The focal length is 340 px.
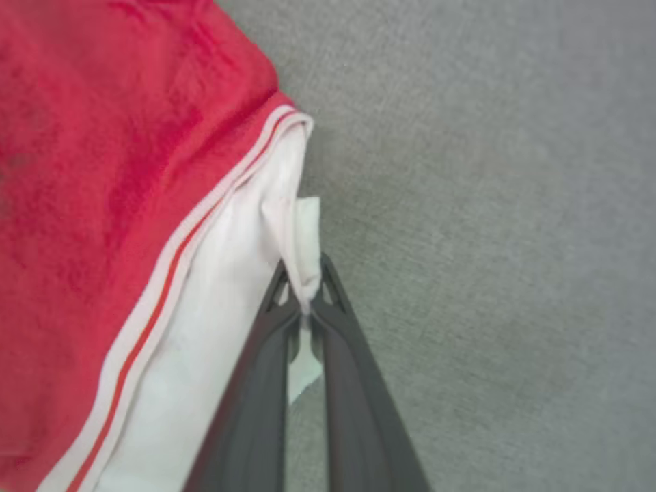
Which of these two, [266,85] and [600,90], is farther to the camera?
[600,90]

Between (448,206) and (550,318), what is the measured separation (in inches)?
2.72

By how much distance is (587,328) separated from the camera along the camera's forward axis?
6.13 inches

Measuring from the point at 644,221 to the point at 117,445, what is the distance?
244 millimetres

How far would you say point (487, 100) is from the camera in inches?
5.61

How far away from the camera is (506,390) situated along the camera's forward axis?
0.490 feet

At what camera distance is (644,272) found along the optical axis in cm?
16.1

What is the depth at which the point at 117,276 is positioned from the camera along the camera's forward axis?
0.112m

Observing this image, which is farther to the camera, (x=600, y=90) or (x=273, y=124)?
(x=600, y=90)

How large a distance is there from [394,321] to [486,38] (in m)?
0.125

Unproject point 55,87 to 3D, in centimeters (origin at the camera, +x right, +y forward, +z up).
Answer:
(-9.6, 10.5, 5.6)

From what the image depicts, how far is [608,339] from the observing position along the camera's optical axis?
15.9 cm

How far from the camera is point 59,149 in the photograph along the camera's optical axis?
10.8cm

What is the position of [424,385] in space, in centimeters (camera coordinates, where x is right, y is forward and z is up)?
(4.0, 14.2, -5.8)

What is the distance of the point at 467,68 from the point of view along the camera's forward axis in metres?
0.140

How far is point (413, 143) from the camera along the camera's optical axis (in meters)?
0.136

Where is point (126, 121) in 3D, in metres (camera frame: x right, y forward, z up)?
(-0.072, 0.110, 0.045)

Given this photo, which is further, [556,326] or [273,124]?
[556,326]

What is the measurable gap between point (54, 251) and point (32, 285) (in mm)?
15

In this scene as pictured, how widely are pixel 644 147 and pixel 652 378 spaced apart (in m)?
0.111

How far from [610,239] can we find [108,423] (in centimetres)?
22.1
